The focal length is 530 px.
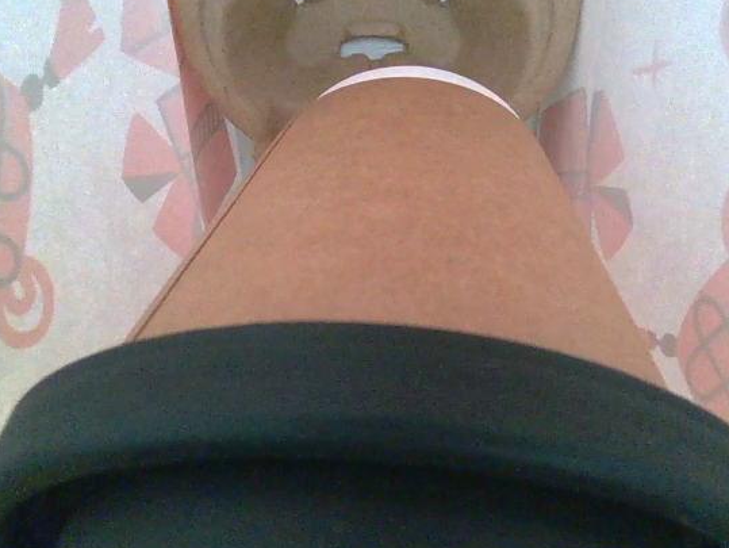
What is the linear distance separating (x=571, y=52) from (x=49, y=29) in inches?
6.97

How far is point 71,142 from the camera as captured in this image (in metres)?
0.202

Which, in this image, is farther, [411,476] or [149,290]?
[149,290]

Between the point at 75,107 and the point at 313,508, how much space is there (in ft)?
0.640

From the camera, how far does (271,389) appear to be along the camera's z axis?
49mm

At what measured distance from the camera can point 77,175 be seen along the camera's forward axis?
208 mm

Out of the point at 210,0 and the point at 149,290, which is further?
the point at 149,290

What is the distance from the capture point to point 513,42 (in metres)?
0.179

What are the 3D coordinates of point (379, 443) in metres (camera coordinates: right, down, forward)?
(0.001, 0.015, 0.047)

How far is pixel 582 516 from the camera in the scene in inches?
2.01

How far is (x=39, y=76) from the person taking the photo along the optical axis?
19.0 centimetres

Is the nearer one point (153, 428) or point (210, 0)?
point (153, 428)

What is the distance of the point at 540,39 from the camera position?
0.176 meters

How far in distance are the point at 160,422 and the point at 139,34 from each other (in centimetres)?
17.0

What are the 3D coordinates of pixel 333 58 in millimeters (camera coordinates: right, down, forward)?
(-11, -76, 188)

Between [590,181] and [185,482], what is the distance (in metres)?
0.189

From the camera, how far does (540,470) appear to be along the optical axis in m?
0.046
